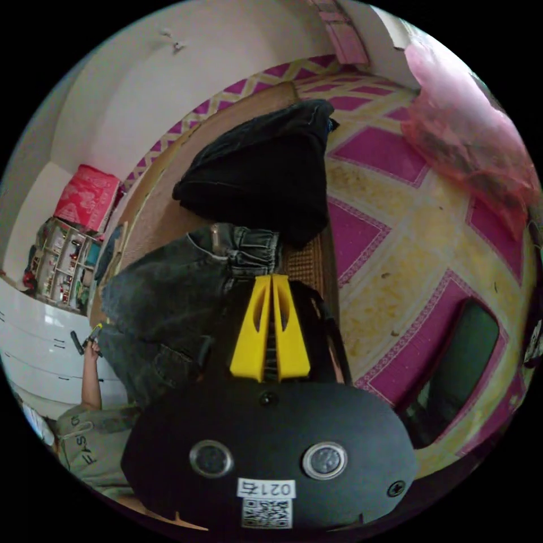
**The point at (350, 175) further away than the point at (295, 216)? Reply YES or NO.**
YES

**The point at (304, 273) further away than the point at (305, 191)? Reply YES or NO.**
YES

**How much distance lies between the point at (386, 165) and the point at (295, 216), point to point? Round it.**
0.23 m

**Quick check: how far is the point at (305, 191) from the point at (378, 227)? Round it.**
0.12 m

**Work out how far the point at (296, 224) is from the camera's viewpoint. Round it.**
0.22 m

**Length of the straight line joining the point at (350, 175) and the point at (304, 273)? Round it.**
0.21 m

